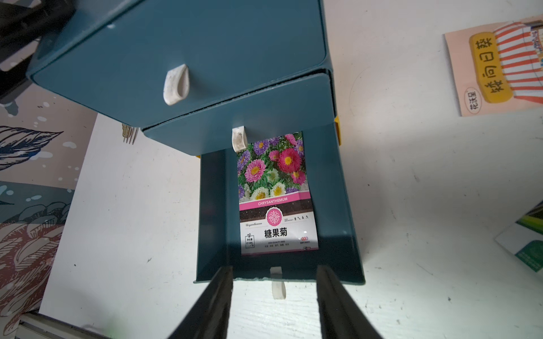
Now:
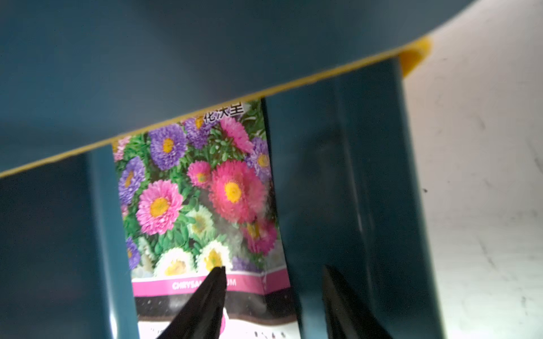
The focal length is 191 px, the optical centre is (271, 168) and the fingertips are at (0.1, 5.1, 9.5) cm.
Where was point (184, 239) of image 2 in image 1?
[265, 183]
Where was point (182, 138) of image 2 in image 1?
[267, 141]
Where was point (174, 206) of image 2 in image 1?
[261, 169]
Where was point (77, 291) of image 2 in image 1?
[214, 211]
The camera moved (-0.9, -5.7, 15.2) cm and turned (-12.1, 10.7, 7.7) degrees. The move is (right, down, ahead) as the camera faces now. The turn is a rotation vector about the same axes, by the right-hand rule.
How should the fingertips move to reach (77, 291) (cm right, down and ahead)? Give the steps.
Match in image 1: (214, 211)
Lens distortion: small
With the camera's turn undone = (214, 211) rotated by (12.1, -10.7, -7.7) degrees = (179, 182)
Shift in y = 182 - 291 = -109 px
Pixels from centre = 182 - 168 = 14 px
Depth = (focal length * move down - pixels from centre * move ahead) / shift = (191 * (-5.7) - 14 * 15.2) / (-109) = (-1088.7 - 212.8) / (-109) = -1301.5 / (-109) = 11.9 cm
Right of the camera ≈ -12.2 cm
Down from the camera ≈ 7.2 cm
From the fingertips = (right, down, depth) - fingertips = (-12.2, 7.2, 11.9) - (0.1, 5.1, 9.5) = (-12.3, 2.1, 2.4) cm
Is that point where the fingertips would close? no
